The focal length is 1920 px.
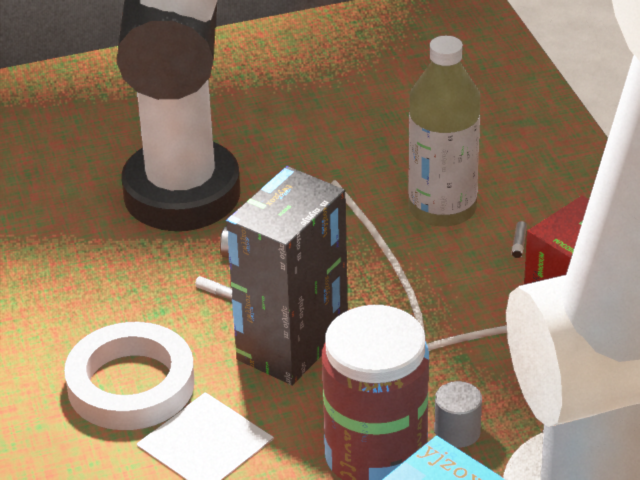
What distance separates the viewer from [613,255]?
1306mm

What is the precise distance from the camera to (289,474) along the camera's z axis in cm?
162.0

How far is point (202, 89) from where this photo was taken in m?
1.81

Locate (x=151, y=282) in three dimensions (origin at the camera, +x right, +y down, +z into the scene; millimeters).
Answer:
(-160, 40, 1815)

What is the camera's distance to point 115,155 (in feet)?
6.46

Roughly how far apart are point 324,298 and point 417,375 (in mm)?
183

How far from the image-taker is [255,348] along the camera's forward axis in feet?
5.59

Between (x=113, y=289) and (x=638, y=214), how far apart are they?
26.98 inches

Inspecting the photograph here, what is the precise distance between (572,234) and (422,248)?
0.919 ft

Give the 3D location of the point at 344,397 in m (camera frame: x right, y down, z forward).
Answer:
(0.020, 0.127, 1.540)

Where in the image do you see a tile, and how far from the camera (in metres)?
(205, 441), 1.649 metres

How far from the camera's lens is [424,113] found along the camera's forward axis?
179.0 centimetres

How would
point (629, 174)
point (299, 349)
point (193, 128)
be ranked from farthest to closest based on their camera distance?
point (193, 128) > point (299, 349) > point (629, 174)

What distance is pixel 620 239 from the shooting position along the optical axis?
128.9cm

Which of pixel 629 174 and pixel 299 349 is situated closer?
pixel 629 174

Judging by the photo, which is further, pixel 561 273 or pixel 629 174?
pixel 561 273

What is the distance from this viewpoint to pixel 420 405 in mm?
1561

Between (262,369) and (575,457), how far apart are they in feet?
1.12
